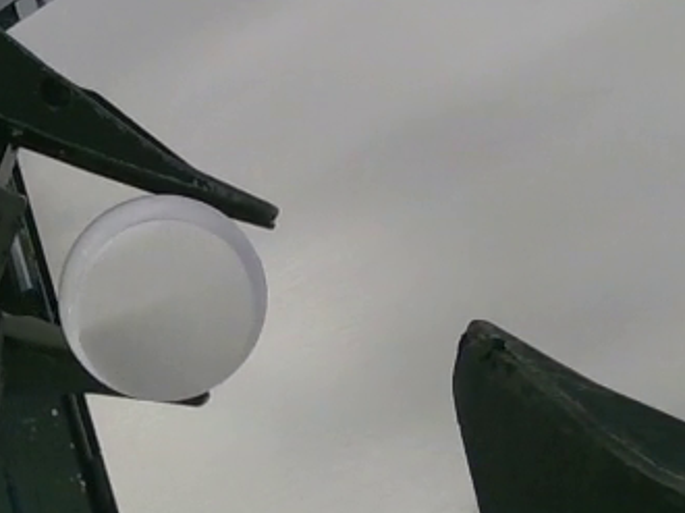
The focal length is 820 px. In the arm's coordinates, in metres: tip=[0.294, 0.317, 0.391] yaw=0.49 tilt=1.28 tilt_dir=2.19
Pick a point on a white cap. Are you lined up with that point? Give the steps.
White cap: pixel (165, 291)
Going straight down, the gripper lands at: (475, 488)
Gap right in the picture: about -0.020 m
Gap up in the picture: about 0.014 m
Picture right, in the arm's axes = (cos(yaw), sin(yaw)) = (cos(0.49), sin(0.49)) = (0.882, 0.471)
Picture up, in the arm's axes = (-sin(yaw), cos(yaw)) = (-0.471, 0.882)
Move = gap right * picture right + gap up * picture up = -0.020 * (0.882, 0.471) + 0.014 * (-0.471, 0.882) = (-0.024, 0.003) m
Target = tip + move = (0.294, 0.317) + (-0.024, 0.003) = (0.270, 0.320) m
Distance to move = sqrt((-0.024)^2 + 0.003^2) = 0.024 m
Lined up (within 0.02 m)? 0.024 >= 0.02, so no
